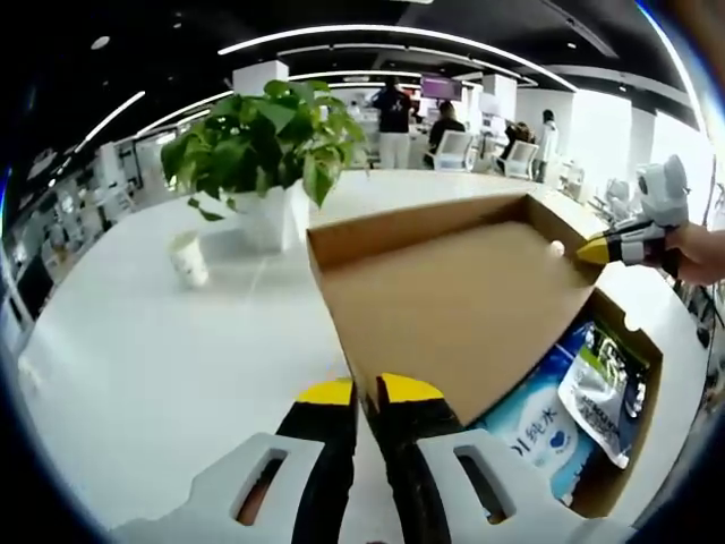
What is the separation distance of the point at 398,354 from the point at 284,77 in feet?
18.608

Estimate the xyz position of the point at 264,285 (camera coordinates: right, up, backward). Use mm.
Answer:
(-170, -21, -358)

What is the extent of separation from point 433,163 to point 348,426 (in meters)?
2.686

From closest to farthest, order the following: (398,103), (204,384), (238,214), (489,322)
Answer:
(489,322) < (204,384) < (238,214) < (398,103)

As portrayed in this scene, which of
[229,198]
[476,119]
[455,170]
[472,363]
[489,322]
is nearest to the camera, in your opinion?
[472,363]

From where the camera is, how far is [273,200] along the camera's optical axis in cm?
34.3

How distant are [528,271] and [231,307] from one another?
1.277 ft

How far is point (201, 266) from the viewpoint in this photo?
1.102ft

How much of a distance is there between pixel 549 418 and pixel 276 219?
0.442 metres

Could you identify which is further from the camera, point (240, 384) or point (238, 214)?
point (238, 214)

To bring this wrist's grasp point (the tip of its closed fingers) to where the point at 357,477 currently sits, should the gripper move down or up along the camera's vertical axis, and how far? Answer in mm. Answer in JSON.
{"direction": "down", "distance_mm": 128}

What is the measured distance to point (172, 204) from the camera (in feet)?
2.549

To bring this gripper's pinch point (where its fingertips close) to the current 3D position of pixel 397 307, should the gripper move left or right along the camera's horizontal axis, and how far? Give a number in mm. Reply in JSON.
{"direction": "right", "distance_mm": 22}

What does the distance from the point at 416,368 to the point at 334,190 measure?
0.666 m

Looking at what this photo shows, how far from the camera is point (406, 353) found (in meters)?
0.152

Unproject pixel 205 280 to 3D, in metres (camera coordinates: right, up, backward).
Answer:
(-0.289, -0.016, -0.349)

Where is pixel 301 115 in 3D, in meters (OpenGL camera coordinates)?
(-0.097, 0.220, -0.277)

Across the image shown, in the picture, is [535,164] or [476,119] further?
[476,119]

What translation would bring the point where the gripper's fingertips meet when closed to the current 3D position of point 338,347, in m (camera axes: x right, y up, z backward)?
(-0.036, -0.038, -0.146)

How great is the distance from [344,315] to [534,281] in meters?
0.183

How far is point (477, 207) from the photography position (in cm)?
24.4

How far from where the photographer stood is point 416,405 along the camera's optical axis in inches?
3.21

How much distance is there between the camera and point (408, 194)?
2.243 feet

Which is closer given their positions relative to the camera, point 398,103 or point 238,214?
point 238,214

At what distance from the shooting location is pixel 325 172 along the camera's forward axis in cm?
29.5

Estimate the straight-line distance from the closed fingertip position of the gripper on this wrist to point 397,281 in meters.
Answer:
0.087

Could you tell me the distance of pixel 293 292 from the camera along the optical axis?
1.133ft
